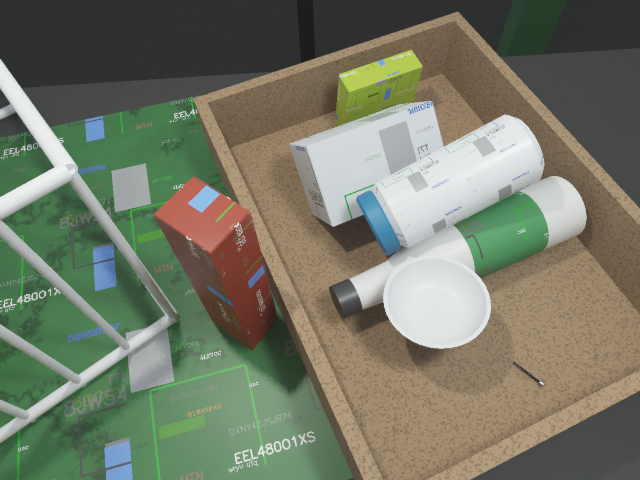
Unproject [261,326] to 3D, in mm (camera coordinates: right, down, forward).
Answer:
(-50, 73, 441)

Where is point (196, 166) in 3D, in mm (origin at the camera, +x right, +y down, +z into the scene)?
(-133, -79, 560)

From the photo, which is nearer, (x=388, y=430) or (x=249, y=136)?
(x=388, y=430)

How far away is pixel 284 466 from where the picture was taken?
407 millimetres

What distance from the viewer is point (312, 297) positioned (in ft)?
1.56

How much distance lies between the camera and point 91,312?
37.8 centimetres

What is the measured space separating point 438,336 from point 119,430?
0.27 m

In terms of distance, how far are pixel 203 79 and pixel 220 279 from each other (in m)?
0.38

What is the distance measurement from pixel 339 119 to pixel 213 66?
154.3cm

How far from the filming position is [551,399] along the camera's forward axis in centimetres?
42.5

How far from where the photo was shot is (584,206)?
454 millimetres

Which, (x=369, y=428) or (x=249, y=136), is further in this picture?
(x=249, y=136)

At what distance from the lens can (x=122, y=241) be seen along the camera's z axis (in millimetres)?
347

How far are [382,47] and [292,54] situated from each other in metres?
1.53

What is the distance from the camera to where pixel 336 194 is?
453 millimetres

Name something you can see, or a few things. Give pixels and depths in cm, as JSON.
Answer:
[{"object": "box", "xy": [220, 259], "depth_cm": 31.6}]

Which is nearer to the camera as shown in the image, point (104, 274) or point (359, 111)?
point (104, 274)

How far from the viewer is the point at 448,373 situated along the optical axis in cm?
43.8
